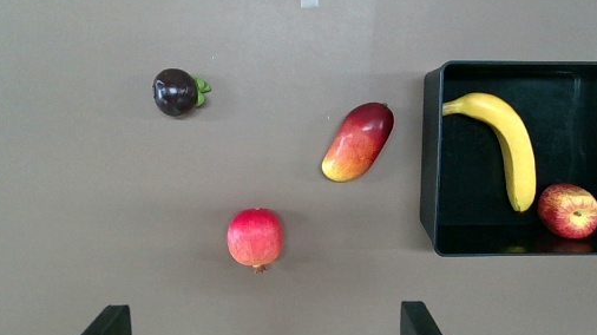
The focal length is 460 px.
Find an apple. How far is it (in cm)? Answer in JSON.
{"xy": [568, 209], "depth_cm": 59.9}
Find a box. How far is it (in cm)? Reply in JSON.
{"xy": [596, 118], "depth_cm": 65.0}
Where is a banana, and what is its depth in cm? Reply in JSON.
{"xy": [484, 106], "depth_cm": 60.9}
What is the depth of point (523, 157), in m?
0.614
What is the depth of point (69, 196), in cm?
65.1
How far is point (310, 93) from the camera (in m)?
0.639
